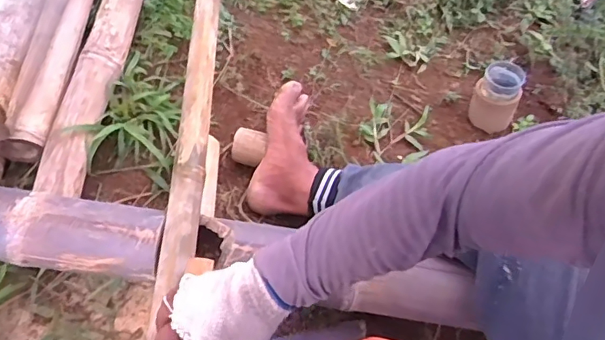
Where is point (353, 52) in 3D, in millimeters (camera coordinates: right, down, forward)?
(105, -242, 1056)

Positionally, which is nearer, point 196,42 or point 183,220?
point 183,220

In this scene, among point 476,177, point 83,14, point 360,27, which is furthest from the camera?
point 360,27

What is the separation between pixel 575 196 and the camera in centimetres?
31.6

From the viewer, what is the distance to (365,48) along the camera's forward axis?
3.499ft

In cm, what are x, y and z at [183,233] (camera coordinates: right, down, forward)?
(-15.0, 7.9, 64.4)

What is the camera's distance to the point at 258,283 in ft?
1.71

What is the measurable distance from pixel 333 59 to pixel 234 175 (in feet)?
1.12

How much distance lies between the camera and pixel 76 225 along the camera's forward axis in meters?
0.65

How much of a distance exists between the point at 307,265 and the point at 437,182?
0.517 ft

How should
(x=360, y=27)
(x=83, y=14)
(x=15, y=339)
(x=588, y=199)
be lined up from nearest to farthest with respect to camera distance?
(x=588, y=199), (x=15, y=339), (x=83, y=14), (x=360, y=27)

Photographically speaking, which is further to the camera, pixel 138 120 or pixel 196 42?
pixel 138 120

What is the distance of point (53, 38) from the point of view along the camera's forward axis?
2.939ft

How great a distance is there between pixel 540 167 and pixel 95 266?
0.54 meters

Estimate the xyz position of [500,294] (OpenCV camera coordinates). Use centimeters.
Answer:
(23.7, 14.9, 61.2)

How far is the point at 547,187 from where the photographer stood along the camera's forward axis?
33.4 centimetres

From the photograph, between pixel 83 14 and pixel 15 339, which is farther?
pixel 83 14

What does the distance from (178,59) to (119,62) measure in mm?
128

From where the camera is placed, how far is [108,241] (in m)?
0.65

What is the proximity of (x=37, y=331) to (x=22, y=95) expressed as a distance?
0.37 meters

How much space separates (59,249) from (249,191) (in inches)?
11.66

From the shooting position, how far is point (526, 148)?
0.36m

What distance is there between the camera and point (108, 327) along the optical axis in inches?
28.86
